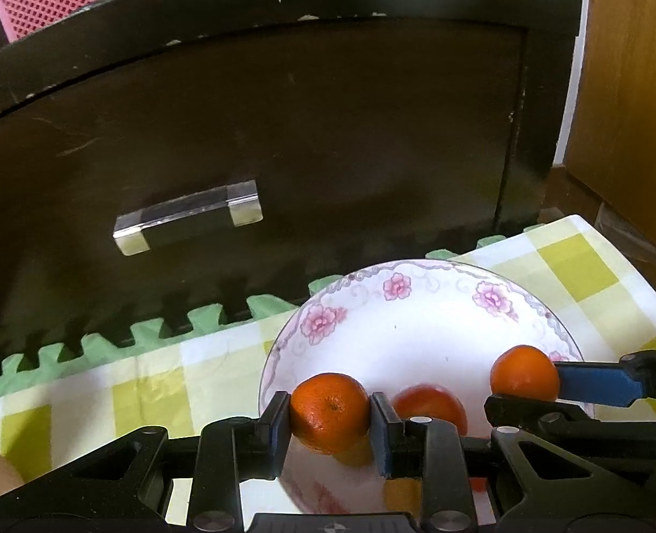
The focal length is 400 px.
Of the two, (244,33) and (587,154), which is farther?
(587,154)

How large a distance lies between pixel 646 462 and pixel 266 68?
0.229 metres

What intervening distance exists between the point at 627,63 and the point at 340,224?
27.48 inches

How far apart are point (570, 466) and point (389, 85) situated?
0.697ft

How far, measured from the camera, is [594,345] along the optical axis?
234 millimetres

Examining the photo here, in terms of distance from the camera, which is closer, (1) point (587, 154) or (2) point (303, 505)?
(2) point (303, 505)

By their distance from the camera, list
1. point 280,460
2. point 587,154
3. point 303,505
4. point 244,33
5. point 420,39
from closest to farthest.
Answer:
point 280,460 → point 303,505 → point 244,33 → point 420,39 → point 587,154

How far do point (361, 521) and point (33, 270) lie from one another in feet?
0.893

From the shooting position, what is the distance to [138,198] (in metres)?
0.222

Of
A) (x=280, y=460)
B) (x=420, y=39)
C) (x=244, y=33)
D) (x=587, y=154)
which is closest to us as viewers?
(x=280, y=460)

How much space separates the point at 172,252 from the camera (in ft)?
0.826

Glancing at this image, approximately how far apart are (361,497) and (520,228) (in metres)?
0.255

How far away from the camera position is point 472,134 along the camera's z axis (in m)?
0.252

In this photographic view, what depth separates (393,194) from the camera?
0.884 ft

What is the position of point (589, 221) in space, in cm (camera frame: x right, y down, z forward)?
(57.4, -11.5, 74.9)

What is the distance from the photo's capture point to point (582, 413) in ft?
0.377

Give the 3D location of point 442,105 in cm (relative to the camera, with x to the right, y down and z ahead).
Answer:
(7.1, -10.3, 23.4)

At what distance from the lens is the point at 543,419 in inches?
4.72

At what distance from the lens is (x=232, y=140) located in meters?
0.218

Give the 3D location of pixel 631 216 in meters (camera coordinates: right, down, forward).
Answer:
(0.590, -0.116, 0.620)

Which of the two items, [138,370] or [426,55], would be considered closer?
[426,55]

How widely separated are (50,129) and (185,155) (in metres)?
0.084

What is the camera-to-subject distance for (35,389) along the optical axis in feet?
0.780
